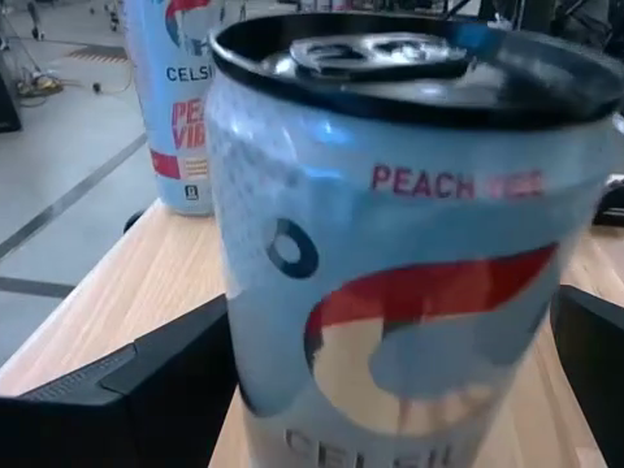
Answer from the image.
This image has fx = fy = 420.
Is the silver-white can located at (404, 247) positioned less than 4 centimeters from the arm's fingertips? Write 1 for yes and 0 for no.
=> 0
